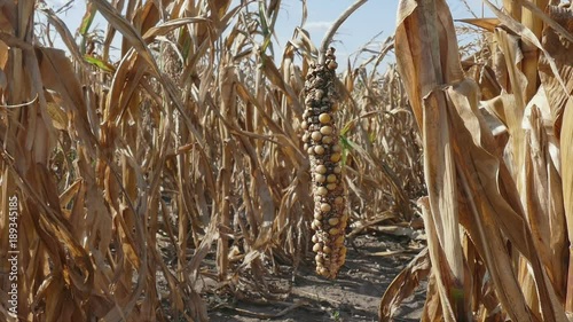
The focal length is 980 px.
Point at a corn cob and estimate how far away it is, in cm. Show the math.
Pixel: (324, 167)
Edge pixels: (327, 53), (331, 277)
Span in the image = √((331 − 327)² + (277 − 53)²) = 224 px
True span ≈ 19.5 cm
Distance = focal length × true span / span in the image = 980 × 19.5 / 224 = 85.3 cm
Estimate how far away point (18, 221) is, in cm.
98.6
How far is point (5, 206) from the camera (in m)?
0.976
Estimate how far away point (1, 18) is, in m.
0.931
